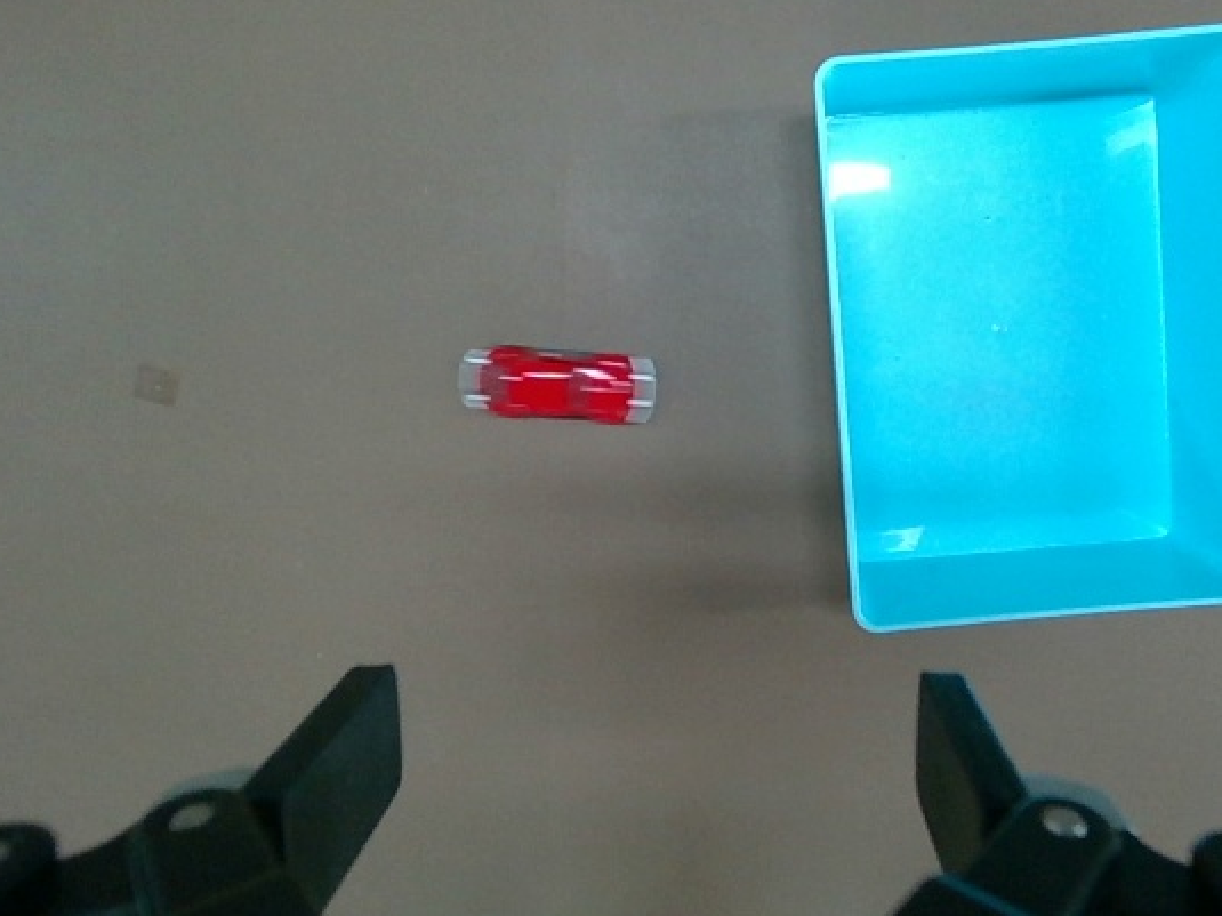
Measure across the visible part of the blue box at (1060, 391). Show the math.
Physical span ≈ 32.6 cm
Endpoints: (1035, 43), (1076, 613)
Span in the image = √((1076 − 1035)² + (613 − 43)²) = 571 px
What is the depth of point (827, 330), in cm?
58.8
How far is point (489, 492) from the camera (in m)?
0.599
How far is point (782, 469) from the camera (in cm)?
59.5
